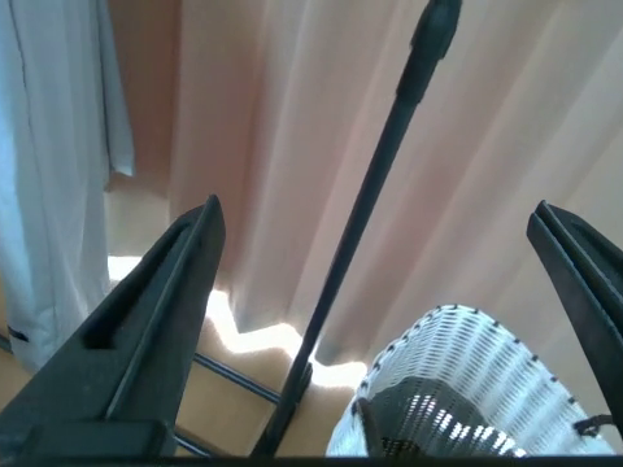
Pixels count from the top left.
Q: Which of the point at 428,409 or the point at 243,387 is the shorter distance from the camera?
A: point at 428,409
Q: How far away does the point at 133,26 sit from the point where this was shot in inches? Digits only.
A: 26.5
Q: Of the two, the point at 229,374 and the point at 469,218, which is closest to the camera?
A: point at 469,218
